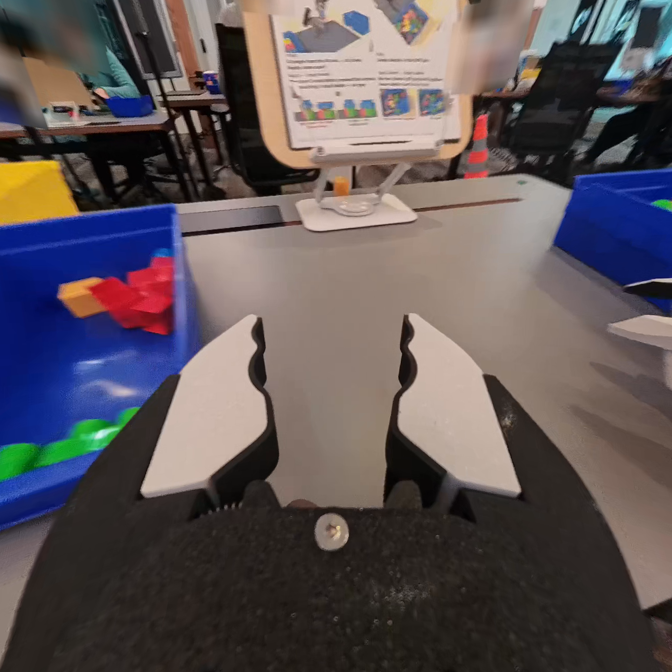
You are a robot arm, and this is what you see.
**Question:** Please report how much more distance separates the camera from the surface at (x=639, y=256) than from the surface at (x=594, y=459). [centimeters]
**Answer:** The surface at (x=639, y=256) is 14.0 cm farther back.

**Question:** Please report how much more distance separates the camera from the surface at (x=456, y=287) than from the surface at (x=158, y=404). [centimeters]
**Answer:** The surface at (x=456, y=287) is 31.6 cm farther back.

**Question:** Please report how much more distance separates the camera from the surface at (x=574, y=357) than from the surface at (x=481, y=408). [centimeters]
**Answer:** The surface at (x=574, y=357) is 22.4 cm farther back.

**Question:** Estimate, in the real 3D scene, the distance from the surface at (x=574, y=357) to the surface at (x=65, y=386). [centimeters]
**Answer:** About 51.9 cm apart.

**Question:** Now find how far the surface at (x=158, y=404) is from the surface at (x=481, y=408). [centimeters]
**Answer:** Around 9.0 cm, point to point.

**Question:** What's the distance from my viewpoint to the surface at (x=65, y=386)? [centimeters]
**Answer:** 27.5 cm from the camera.

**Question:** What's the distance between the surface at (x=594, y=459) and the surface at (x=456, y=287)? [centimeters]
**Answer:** Around 24.0 cm.

